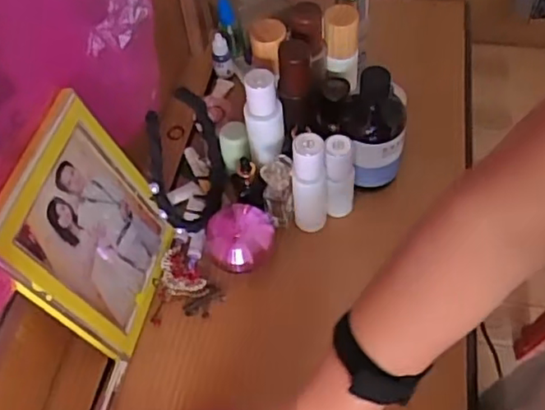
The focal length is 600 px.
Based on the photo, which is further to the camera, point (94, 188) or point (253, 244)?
point (253, 244)

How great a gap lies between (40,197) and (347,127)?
0.32m

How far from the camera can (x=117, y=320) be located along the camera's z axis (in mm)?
593

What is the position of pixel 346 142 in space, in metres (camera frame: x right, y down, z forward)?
(0.077, -0.066, 0.611)

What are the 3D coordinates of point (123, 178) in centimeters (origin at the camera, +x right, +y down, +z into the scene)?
(-15.0, -2.8, 60.8)

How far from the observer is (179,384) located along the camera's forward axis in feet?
2.13

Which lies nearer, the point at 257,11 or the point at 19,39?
the point at 19,39

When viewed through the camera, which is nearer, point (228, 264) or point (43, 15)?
point (43, 15)

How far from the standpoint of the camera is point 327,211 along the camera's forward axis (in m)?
0.68

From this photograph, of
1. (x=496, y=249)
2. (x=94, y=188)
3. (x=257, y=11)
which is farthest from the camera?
(x=257, y=11)

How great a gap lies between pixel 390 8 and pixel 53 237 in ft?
1.82

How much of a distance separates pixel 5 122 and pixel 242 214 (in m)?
0.27

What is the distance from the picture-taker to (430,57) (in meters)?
0.81

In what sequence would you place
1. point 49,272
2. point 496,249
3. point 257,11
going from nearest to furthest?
point 496,249 < point 49,272 < point 257,11

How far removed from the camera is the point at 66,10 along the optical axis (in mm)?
539

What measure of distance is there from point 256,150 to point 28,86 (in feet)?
0.79

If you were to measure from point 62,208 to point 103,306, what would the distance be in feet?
0.34

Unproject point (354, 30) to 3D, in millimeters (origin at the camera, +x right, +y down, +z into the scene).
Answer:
(89, -188, 629)

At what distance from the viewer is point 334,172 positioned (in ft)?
2.08

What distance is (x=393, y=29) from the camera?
2.677 feet

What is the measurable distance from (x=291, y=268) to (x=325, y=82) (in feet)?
0.71

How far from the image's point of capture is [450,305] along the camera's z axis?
39.7 cm

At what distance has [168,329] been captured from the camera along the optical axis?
0.65m
